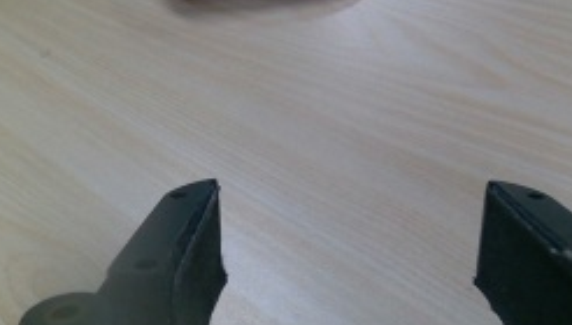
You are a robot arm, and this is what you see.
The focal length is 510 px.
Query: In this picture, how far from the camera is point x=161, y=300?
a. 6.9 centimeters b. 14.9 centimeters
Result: a
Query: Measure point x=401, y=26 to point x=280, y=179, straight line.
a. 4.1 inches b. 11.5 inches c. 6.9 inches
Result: a
